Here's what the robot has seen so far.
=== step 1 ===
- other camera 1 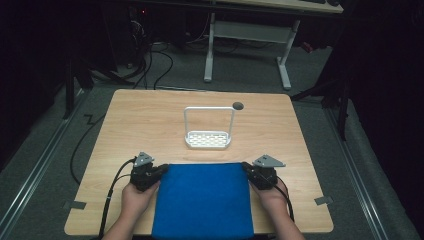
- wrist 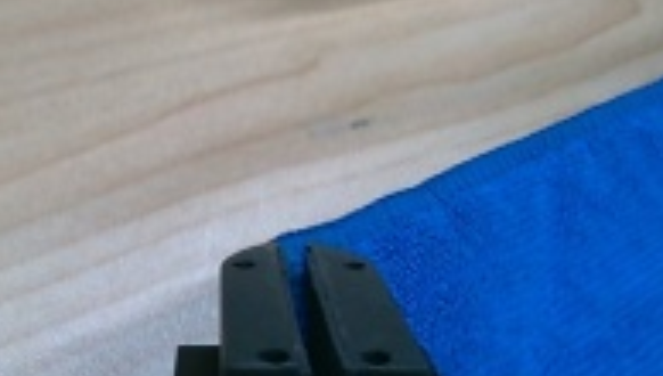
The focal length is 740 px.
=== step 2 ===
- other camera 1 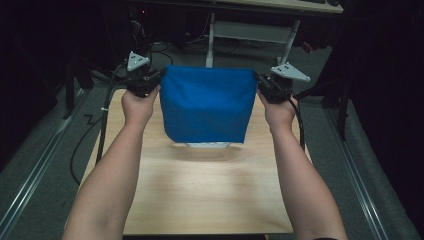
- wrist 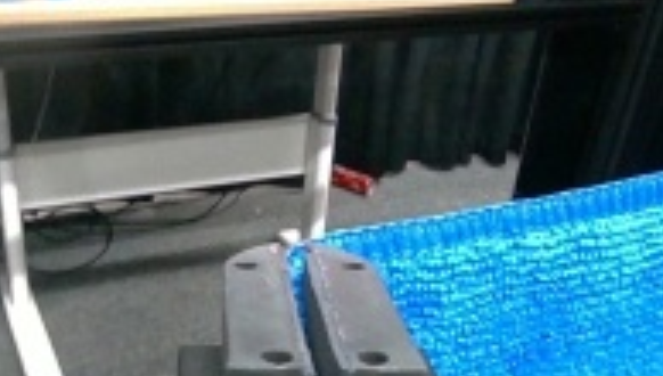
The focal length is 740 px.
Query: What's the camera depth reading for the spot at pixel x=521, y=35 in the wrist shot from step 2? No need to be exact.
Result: 2.53 m
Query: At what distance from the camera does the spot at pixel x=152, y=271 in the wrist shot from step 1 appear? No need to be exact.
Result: 0.13 m
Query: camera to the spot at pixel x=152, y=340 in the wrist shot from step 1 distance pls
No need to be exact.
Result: 0.12 m
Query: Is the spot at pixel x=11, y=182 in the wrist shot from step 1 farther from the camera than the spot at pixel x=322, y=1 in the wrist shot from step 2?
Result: No
